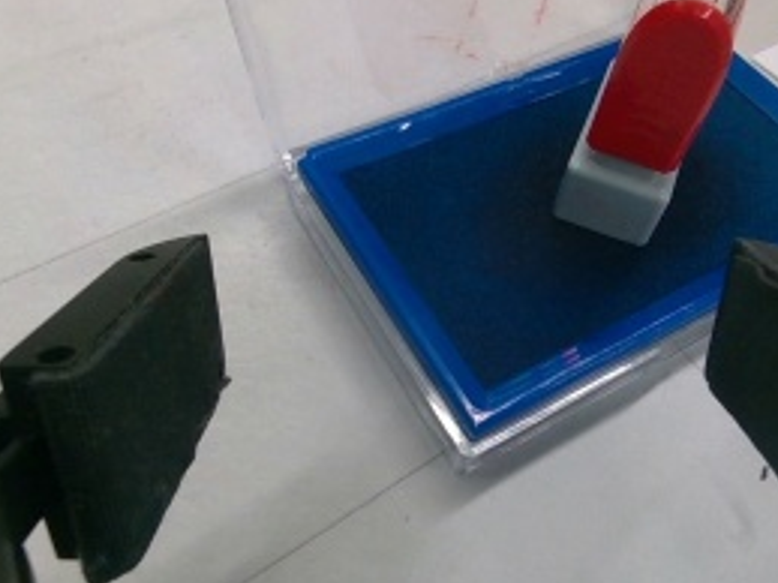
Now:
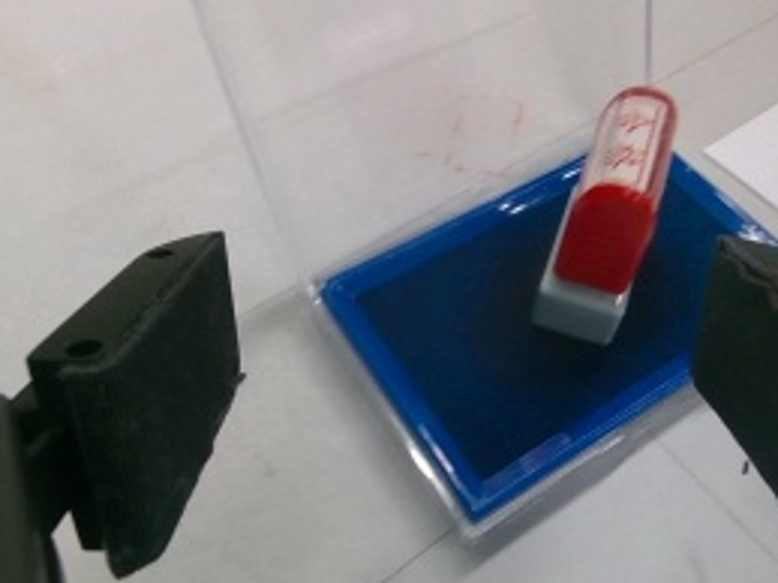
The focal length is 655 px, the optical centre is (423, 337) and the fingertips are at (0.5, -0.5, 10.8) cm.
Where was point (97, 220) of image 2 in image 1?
[40, 81]
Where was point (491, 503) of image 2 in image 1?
[494, 420]
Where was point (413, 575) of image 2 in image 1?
[392, 503]
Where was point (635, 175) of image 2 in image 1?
out of view
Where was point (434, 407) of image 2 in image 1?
[430, 303]
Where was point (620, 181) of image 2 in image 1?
out of view
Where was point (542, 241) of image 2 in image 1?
[567, 129]
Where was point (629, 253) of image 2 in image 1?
[687, 114]
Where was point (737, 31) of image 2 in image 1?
out of view
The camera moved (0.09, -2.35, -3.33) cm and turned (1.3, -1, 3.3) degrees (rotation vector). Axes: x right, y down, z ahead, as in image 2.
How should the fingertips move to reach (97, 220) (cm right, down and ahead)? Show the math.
Same point in image 1: (40, 81)
Lens distortion: small
Corrected for the turn = (40, 81) rotated by (-1.3, 1, -3.3) degrees = (45, 122)
Disparity in y = 122 − 220 = -98 px
Pixels from centre = 122 − 337 = -215 px
Depth = (focal length × move down − pixels from centre × move ahead) ÷ disparity = (655 × (-2.35) − (-215) × (-3.33)) ÷ (-98) = (-1539.25 − 715.95) ÷ (-98) = -2255.2 ÷ (-98) = 23.0 cm
Right of the camera = (x − centre x) × depth ÷ focal length = (97 − 423) × 23.0 ÷ 655 = -11.4 cm
Down from the camera = (y − centre y) × depth ÷ focal length = (220 − 337) × 23.0 ÷ 655 = -4.1 cm
From the fingertips = (right, down, depth) − fingertips = (-11.4, -4.1, 23.0) − (0.5, -0.5, 10.8) = (-11.9, -3.6, 12.2) cm
Between the fingers? no
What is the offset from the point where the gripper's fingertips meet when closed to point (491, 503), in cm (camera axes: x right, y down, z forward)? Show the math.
Same point in image 1: (494, 420)
Lens distortion: small
Corrected for the turn = (494, 420) rotated by (-1.3, 1, -3.3) degrees = (511, 431)
Disparity in y = 431 − 503 = -72 px
Pixels from centre = 431 − 337 = 94 px
Depth = (focal length × move down − pixels from centre × move ahead) ÷ disparity = (655 × (-2.35) − 94 × (-3.33)) ÷ (-72) = (-1539.25 − (-313.02)) ÷ (-72) = -1226.23 ÷ (-72) = 17.0 cm
Right of the camera = (x − centre x) × depth ÷ focal length = (491 − 423) × 17.0 ÷ 655 = 1.8 cm
Down from the camera = (y − centre y) × depth ÷ focal length = (503 − 337) × 17.0 ÷ 655 = 4.3 cm
From the fingertips = (right, down, depth) − fingertips = (1.8, 4.3, 17.0) − (0.5, -0.5, 10.8) = (1.3, 4.8, 6.2) cm
Between the fingers? no
